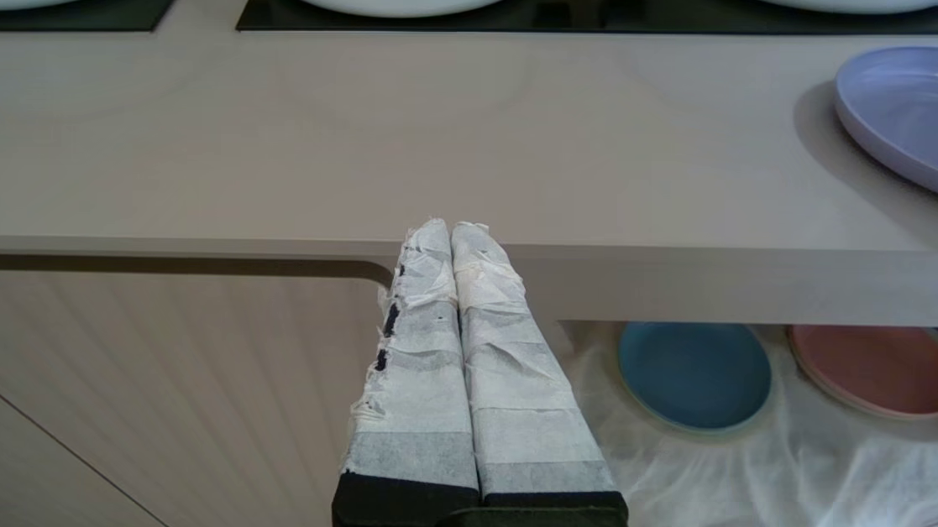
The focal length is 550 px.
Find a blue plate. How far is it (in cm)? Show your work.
Position in the image: (693, 375)
Edge pixels: (620, 374), (772, 379)
Size in pixels = sqrt((772 - 620)**2 + (379 - 374)**2) = 152 px
Real size ~ 18.4 cm
Depth = focal length * real size / size in pixels = 550 * 18.4 / 152 = 66.6 cm
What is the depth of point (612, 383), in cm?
72.5
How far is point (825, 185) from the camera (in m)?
0.365
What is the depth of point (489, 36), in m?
0.496
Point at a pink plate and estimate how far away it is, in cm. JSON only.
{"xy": [869, 367], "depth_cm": 70.9}
